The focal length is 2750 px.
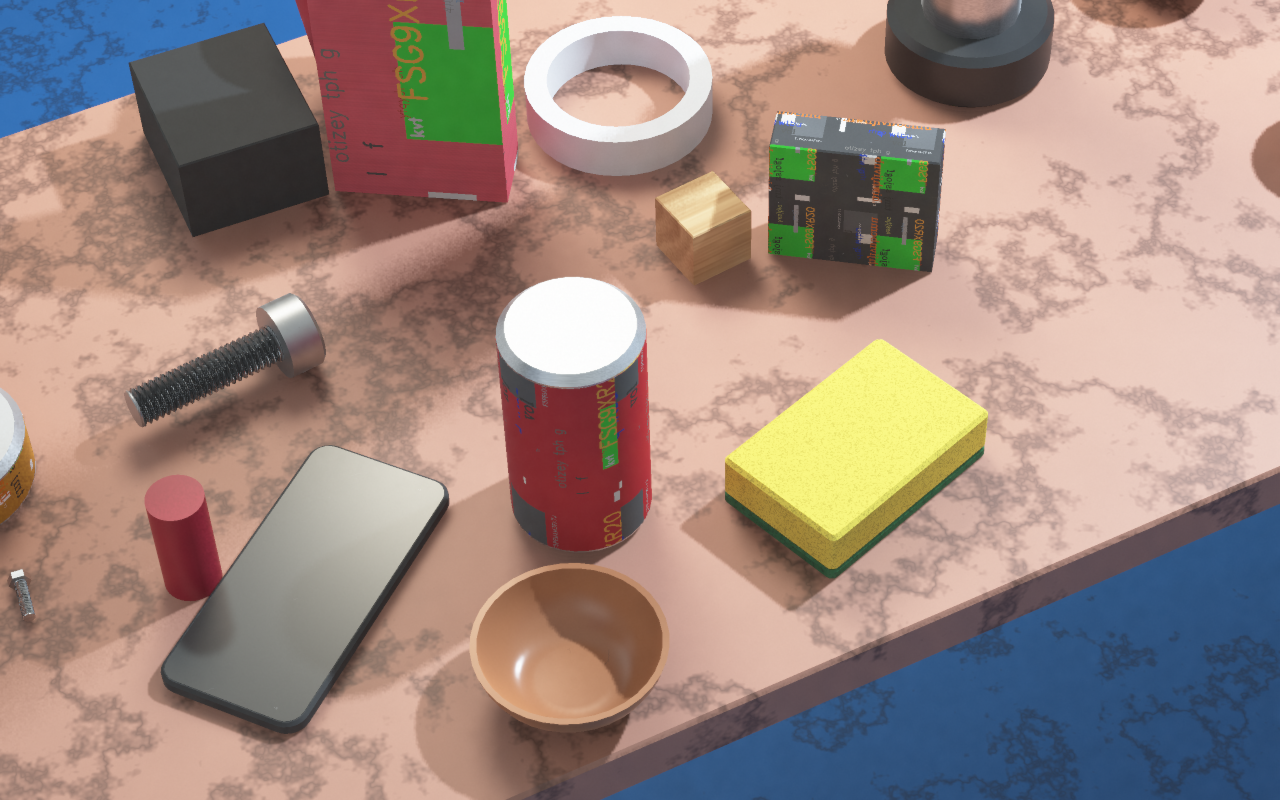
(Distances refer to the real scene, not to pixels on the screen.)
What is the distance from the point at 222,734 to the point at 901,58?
1.726ft

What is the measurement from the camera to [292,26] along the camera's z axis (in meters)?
2.46

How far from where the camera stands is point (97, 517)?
129.5 centimetres

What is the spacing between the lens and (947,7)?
4.733 feet

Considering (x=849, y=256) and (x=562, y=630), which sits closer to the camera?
(x=562, y=630)

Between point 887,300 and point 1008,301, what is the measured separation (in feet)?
0.20

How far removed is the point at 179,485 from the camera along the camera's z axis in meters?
1.23

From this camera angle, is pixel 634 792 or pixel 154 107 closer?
pixel 154 107

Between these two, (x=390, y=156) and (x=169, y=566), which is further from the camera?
(x=390, y=156)

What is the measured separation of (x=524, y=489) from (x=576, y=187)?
0.24 meters

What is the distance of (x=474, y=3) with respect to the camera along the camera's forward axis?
1329mm

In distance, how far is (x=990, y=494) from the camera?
1.29 meters

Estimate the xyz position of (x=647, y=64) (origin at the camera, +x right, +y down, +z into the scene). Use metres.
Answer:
(0.004, -0.182, 1.494)

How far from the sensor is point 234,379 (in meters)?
1.33

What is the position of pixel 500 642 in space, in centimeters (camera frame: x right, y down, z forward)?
(-6.2, 10.8, 122.3)

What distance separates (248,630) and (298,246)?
251 millimetres

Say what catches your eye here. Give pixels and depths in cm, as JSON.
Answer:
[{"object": "phone", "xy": [305, 589], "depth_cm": 125.3}]

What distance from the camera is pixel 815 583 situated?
1.26 meters
